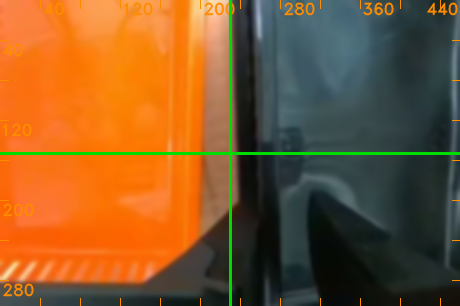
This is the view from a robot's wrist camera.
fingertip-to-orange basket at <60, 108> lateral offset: left: 90 mm
